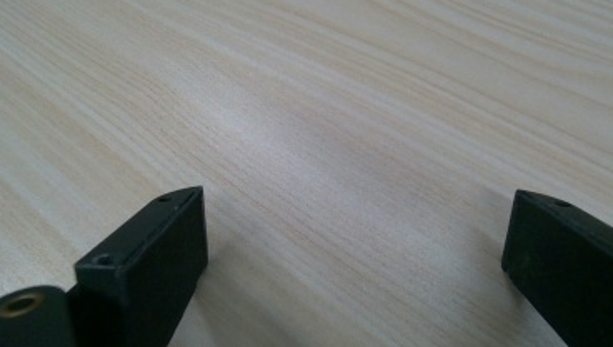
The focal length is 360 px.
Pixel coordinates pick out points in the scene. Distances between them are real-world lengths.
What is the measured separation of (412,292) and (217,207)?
0.06 metres

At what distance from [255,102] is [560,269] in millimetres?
103

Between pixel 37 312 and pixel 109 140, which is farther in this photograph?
pixel 109 140

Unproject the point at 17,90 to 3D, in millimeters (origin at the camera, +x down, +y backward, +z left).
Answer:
(-31, -139, 108)

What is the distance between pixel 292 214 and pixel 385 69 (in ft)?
0.22

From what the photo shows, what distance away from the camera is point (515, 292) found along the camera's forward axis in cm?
9.8

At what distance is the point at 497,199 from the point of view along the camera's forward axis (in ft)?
0.36

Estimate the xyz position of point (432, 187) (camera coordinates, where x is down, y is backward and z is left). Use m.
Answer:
(0.005, -0.113, -0.040)

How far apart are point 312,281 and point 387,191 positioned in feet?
0.12

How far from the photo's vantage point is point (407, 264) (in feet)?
0.34

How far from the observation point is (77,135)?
0.13 meters

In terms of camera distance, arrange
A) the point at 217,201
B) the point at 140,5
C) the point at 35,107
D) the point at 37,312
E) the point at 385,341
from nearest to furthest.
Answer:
the point at 37,312 < the point at 385,341 < the point at 217,201 < the point at 35,107 < the point at 140,5

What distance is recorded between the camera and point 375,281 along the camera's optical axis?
0.10m

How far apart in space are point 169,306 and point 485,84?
127 mm

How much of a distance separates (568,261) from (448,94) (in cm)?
7.7

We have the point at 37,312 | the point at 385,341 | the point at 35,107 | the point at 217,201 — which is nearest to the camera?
the point at 37,312

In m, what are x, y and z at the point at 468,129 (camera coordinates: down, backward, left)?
(-0.015, -0.123, -0.056)

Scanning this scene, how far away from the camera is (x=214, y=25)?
15.2 cm

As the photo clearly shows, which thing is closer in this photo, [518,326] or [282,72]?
[518,326]

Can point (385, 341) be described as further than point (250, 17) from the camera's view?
No

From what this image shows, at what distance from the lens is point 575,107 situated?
0.414 ft

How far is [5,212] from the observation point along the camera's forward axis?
0.12 m

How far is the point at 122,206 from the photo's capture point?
0.376 ft
